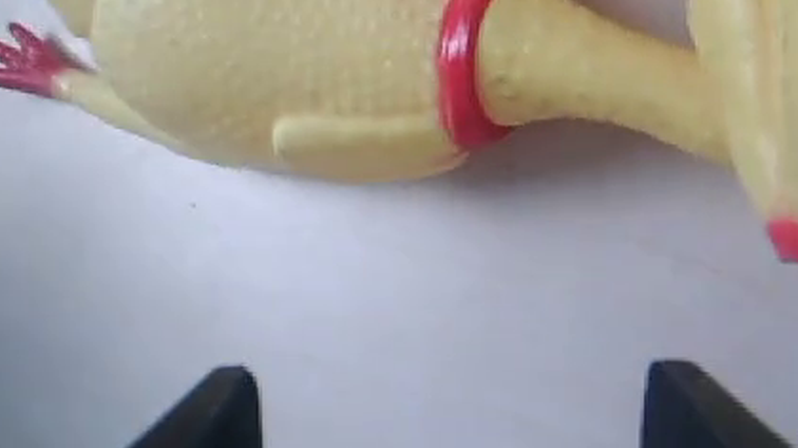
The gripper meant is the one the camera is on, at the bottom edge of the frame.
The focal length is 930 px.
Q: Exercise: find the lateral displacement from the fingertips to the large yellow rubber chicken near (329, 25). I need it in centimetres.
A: 2.8 to the left
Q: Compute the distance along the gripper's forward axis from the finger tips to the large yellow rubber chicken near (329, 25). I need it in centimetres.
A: 12.6
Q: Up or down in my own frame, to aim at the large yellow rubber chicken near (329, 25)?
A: up
